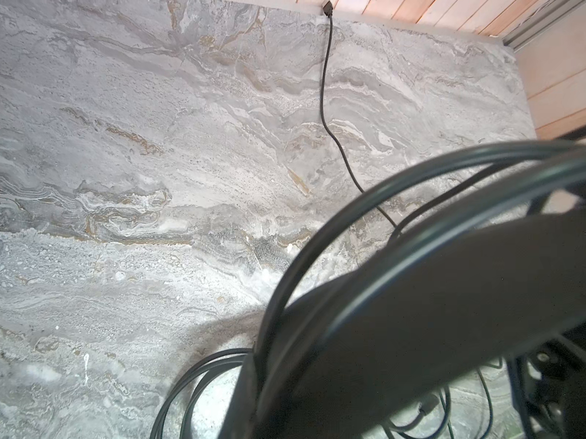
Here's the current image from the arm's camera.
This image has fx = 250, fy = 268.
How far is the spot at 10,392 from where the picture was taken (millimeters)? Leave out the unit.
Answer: 209
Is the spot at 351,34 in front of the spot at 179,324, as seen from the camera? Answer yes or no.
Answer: no
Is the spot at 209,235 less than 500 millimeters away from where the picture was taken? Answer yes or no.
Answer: yes
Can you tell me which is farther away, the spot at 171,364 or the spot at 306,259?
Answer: spot at 171,364
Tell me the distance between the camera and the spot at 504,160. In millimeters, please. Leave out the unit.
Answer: 77
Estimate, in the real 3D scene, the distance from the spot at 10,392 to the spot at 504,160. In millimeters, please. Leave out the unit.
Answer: 408
